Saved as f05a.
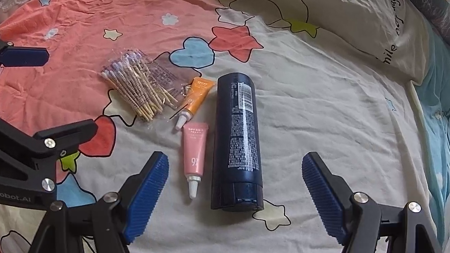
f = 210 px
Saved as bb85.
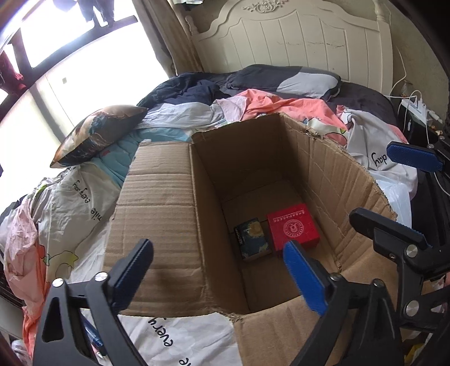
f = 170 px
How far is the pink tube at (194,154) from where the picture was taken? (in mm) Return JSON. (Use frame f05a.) {"value_mm": 175}
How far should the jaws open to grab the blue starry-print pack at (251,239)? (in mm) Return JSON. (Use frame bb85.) {"value_mm": 45}
